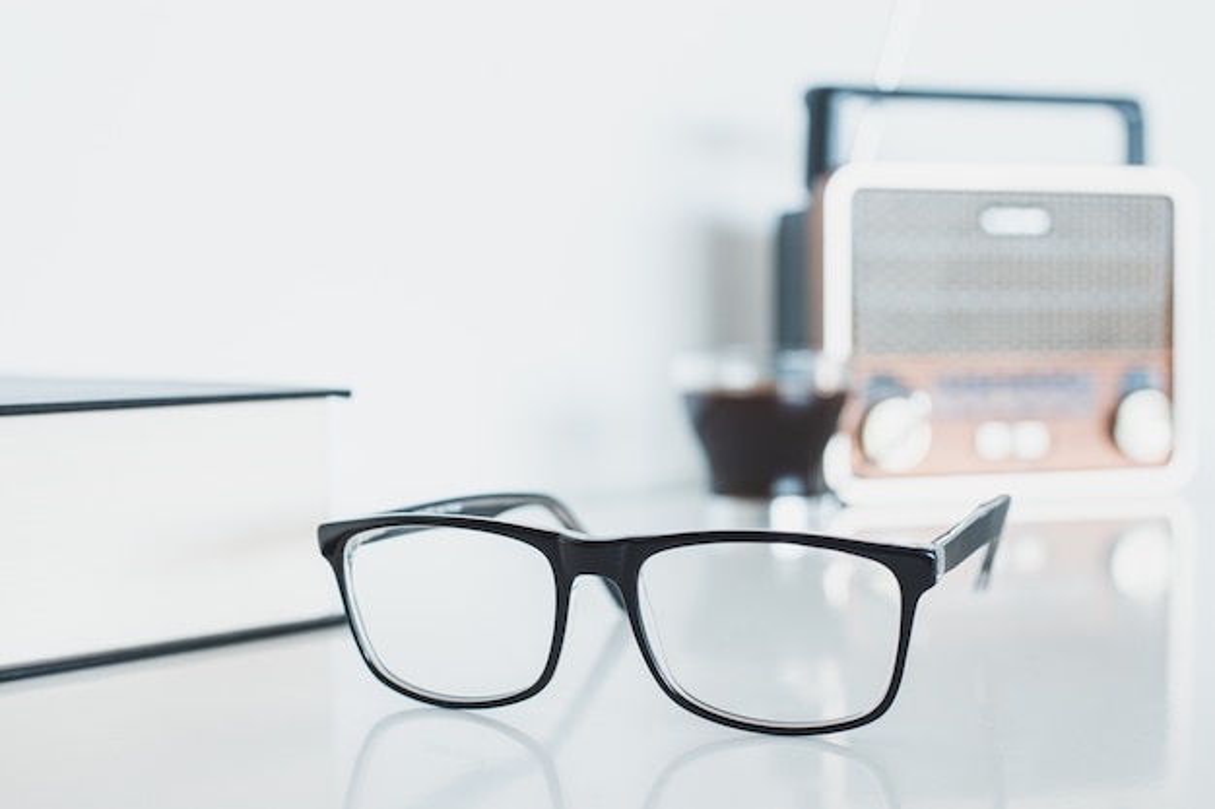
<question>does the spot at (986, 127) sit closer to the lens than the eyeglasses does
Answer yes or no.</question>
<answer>no</answer>
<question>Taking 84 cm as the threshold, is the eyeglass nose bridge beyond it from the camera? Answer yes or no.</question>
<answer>no</answer>
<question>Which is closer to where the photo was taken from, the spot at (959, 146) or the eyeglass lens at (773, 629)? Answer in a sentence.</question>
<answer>It's the eyeglass lens at (773, 629).</answer>
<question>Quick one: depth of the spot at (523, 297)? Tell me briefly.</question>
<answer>Approximately 63.1 cm.</answer>
